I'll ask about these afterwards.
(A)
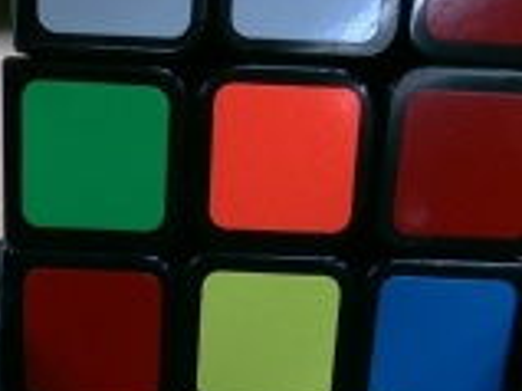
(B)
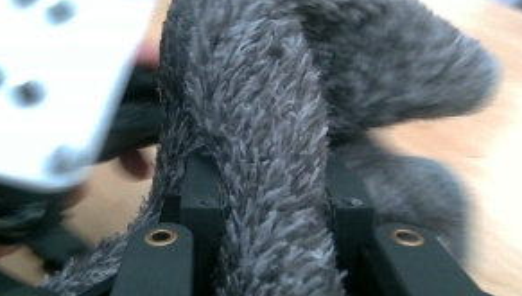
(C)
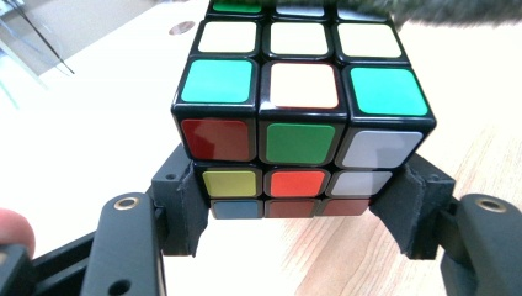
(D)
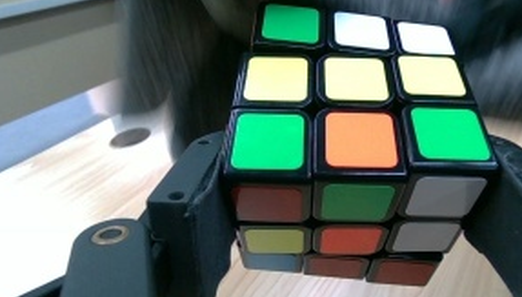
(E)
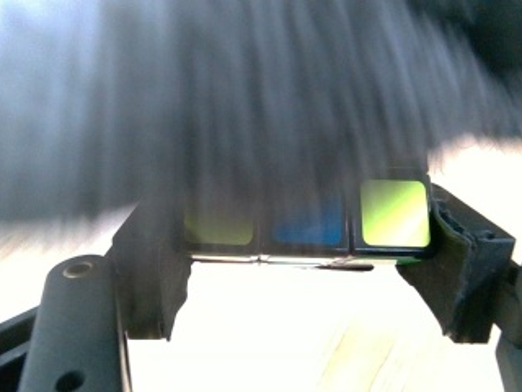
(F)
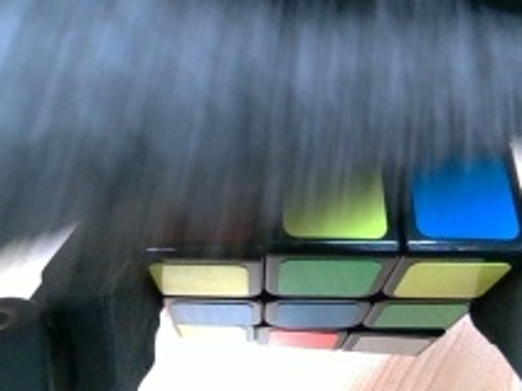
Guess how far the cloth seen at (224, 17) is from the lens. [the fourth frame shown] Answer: 5.7 in
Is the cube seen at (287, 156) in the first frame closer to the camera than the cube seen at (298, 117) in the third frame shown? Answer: no
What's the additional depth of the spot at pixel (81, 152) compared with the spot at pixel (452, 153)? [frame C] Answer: 3.8 in
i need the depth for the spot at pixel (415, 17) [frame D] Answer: 5.4 in
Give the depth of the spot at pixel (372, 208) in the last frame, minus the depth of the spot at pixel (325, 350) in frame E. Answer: -3.9 in
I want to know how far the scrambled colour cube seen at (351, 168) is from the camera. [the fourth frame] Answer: 3.1 in
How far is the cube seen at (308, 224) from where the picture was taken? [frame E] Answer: 3.2 in
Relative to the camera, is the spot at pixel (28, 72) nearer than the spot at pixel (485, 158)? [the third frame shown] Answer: no
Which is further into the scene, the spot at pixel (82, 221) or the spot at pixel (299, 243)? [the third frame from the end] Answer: the spot at pixel (82, 221)
